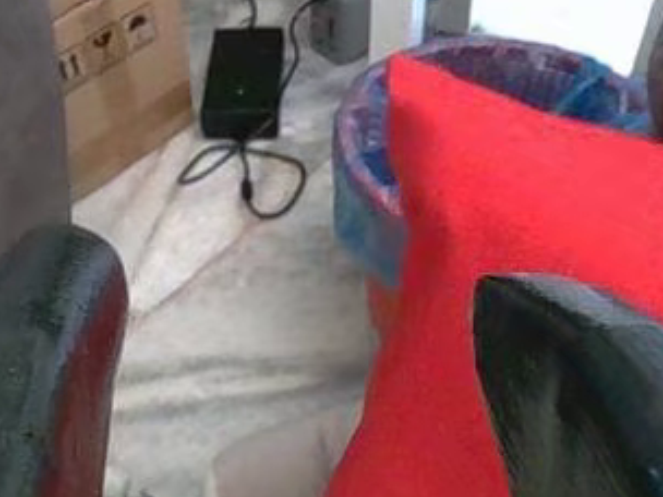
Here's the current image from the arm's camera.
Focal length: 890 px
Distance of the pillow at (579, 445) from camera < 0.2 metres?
Yes.

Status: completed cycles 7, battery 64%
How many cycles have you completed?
7 cycles

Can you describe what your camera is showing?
A bright red cushion-like object is by the dark gripper fingers, in front of a bin with a blue liner, with a black power adapter and a cardboard box on a pale marbled floor.

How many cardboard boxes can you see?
There is one cardboard box in view.

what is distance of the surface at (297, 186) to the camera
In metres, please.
About 1.051 metres.

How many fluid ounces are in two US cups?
Two US cups equal 16 US fluid ounces.

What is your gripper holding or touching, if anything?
A red cushion-like fabric object

